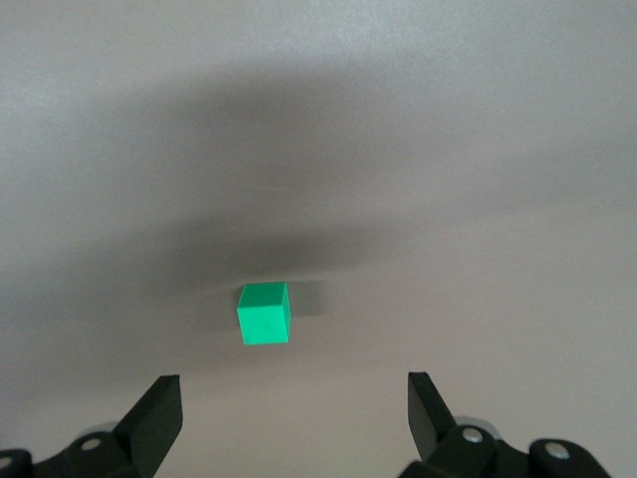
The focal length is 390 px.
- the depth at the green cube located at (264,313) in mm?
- 287 millimetres
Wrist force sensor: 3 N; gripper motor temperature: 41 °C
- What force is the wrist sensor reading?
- 3 N
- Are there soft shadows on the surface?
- Yes, there are.
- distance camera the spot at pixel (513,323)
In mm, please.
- 331 millimetres
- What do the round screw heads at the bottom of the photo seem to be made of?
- They seem to be made of metal.
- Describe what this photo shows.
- A single green cube sits on a plain, pale grey surface. Two black gripper fingers reach in from the bottom left and bottom right. Nothing is being held between them.
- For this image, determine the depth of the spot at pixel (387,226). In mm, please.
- 294 millimetres
